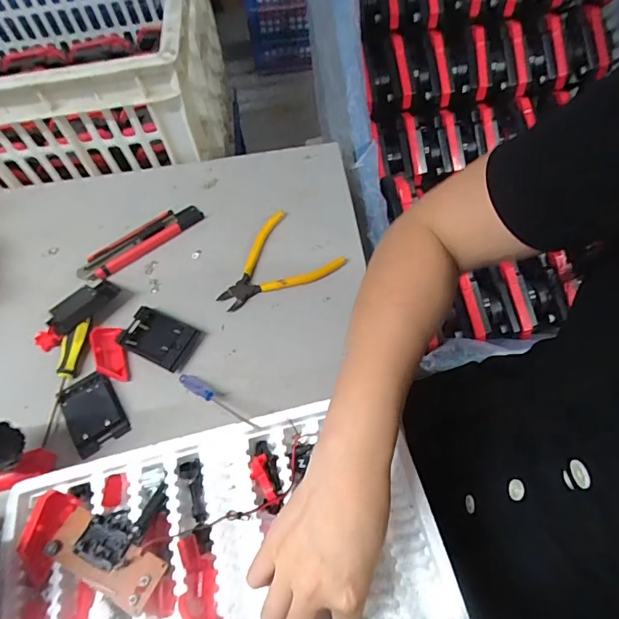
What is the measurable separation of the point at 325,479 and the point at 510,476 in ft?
0.656

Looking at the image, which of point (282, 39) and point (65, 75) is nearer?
point (65, 75)

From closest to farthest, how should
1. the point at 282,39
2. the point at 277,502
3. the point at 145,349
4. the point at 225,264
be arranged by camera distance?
the point at 277,502 < the point at 145,349 < the point at 225,264 < the point at 282,39

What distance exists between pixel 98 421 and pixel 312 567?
0.268 m

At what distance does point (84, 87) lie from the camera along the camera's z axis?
54.4 cm

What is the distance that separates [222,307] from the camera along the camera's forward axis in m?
0.512

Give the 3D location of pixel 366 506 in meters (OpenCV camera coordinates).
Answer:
(0.038, 0.130, 0.291)

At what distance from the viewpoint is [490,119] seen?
894 mm

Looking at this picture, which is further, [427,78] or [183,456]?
[427,78]

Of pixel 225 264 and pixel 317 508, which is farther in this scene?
pixel 225 264

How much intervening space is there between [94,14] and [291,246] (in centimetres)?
89.4

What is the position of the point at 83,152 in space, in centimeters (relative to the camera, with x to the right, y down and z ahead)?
(-32.0, -22.2, 62.2)

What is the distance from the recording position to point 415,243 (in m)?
0.362

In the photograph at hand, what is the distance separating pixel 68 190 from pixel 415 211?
0.533 meters

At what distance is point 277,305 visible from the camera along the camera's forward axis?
51.0 centimetres

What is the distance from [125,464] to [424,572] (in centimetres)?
27.2

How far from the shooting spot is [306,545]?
11.38 inches

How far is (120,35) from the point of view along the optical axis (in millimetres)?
1043

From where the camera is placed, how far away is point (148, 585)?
1.134 ft

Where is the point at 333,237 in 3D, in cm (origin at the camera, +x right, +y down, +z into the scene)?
(3.1, -9.0, 55.5)

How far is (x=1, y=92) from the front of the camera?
53.7cm

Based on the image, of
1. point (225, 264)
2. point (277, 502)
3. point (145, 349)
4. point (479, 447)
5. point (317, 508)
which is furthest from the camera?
point (225, 264)

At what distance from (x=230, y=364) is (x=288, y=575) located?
0.761 ft
